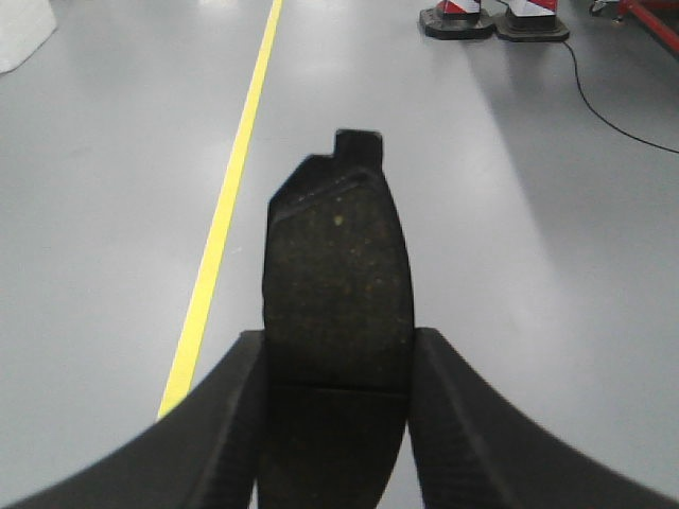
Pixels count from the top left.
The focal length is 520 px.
Q1. Tell me the distance between the camera and the spot at pixel [638, 57]. [meters]
A1. 2.63

Q2. Tell me the distance between the camera and the spot at pixel [457, 200]. [meters]
A2. 1.78

Q3. Tell me the distance between the camera and the spot at pixel [203, 363]. [meters]
A3. 1.28

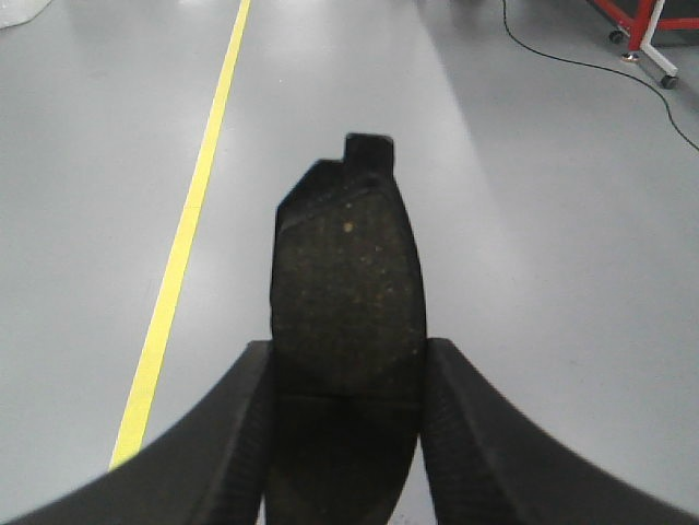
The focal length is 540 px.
Q4. Tell me the distance between the camera and the spot at pixel [253, 83]. [meters]
A4. 2.47

Q5. Tell me the distance between the camera and the spot at pixel [203, 270]. [meters]
A5. 1.55

Q6. Tell me the distance between the camera and the spot at pixel [208, 68]. [meters]
A6. 2.58

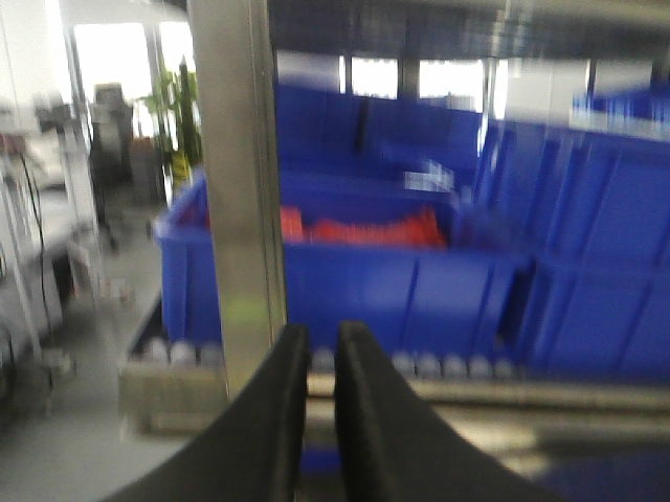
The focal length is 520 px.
Q7. Tell me the distance between the camera and the spot at pixel [254, 177]. [meters]
A7. 0.47

Q8. Tell me the distance between the camera and the spot at pixel [493, 437]. [meters]
A8. 0.60

Q9. Tell me the distance between the camera and the spot at pixel [504, 396]. [meters]
A9. 0.63

